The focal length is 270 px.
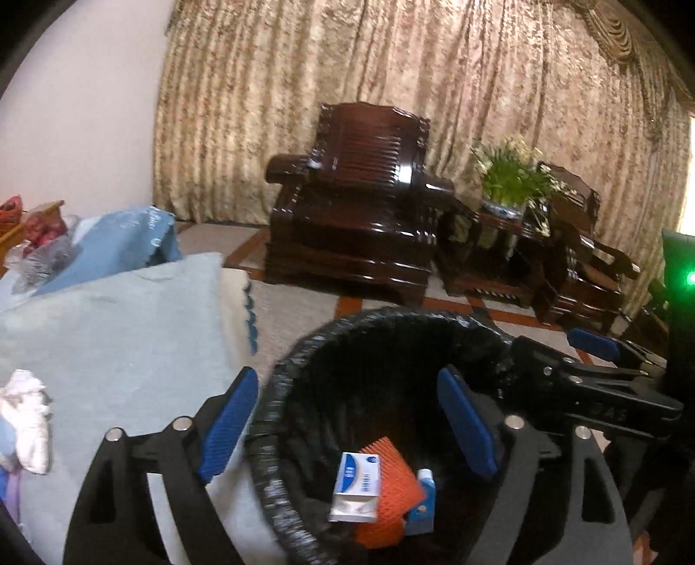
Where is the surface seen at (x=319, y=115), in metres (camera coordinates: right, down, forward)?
(-0.177, -1.122, 1.374)

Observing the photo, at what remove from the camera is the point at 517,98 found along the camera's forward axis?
1.20 meters

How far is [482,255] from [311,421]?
70.73 inches

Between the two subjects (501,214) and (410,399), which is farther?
(501,214)

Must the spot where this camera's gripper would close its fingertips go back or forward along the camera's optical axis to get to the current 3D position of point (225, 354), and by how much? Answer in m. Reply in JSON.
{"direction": "forward", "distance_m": 0.109}

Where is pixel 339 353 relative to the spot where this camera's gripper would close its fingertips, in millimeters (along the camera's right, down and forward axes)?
(-9, 27, 153)

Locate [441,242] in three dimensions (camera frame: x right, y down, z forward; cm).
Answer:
(64.4, -36.7, 171.5)

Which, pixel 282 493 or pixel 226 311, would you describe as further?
pixel 226 311

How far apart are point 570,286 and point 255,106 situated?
2.41 m

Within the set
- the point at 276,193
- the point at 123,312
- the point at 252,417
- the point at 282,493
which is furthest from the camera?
the point at 276,193

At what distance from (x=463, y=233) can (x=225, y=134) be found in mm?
1936

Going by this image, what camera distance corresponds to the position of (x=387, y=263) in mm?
1169

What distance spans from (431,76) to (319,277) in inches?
61.81

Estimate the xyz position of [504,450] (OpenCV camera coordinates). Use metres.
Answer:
(0.048, 0.047, 0.060)

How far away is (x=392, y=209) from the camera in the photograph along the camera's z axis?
1483 millimetres

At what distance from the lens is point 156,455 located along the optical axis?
2.05 inches

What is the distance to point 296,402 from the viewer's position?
0.22 metres

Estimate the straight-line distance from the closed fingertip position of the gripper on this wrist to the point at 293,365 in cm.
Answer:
11.6

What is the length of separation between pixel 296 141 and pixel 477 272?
1.49 metres

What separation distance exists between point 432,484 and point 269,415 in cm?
34.3

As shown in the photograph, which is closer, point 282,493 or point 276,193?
point 282,493

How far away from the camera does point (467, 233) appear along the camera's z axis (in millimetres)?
1755

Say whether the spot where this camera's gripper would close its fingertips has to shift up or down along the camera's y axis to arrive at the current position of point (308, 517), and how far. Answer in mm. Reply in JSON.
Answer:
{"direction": "down", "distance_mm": 108}

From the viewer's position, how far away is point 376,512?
25.3cm

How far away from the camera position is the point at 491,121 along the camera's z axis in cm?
134.4

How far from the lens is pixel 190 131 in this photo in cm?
156.2

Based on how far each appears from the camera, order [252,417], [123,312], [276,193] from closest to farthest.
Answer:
[252,417], [123,312], [276,193]
